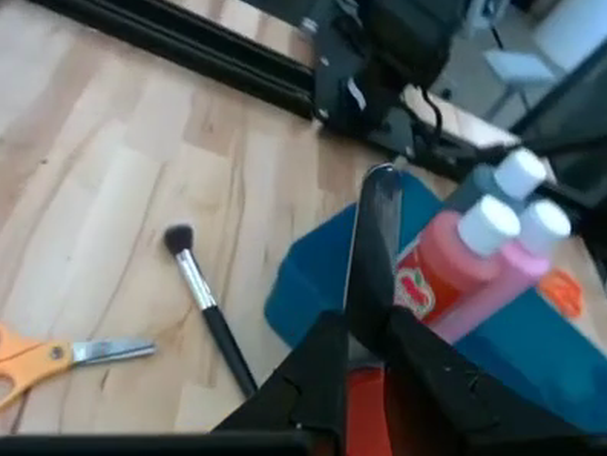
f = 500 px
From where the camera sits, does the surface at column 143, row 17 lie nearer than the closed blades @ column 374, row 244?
no

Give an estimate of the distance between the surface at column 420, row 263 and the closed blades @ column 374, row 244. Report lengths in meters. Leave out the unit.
0.195

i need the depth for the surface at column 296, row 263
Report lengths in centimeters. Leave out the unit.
32.4

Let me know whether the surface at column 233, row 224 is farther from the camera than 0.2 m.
yes

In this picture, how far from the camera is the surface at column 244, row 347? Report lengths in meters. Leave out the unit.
0.340

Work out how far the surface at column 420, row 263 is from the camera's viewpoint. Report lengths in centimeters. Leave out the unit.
28.7

